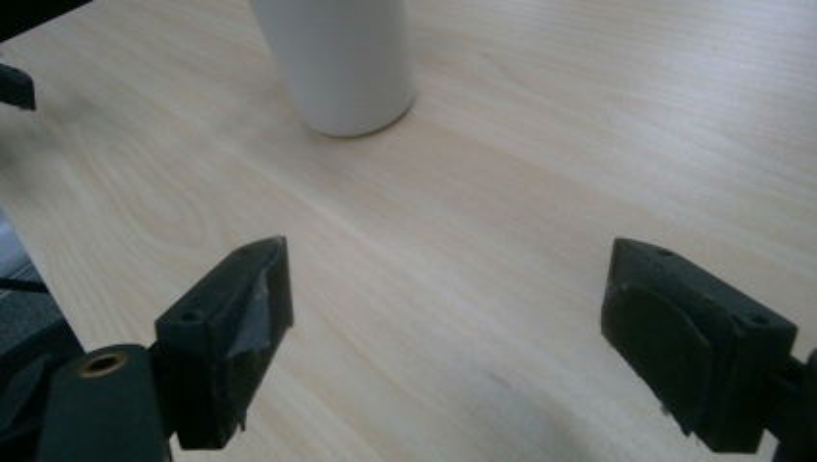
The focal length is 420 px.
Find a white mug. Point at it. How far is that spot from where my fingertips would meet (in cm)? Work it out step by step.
Where the fingertips would meet: at (440, 255), depth ≈ 11.2 cm
White mug: at (336, 62), depth ≈ 19.4 cm
Ahead = object depth - fingertip depth = 19.4 - 11.2 = 8.2 cm
Right of the fingertips ≈ -4.2 cm
Down from the fingertips ≈ -8.5 cm
Total distance = √(ahead² + right² + down²) = √(8.2² + (-4.2)² + (-8.5)²) = 12.5 cm
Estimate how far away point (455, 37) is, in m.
0.28
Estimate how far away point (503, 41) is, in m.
0.27
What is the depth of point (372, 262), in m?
0.18
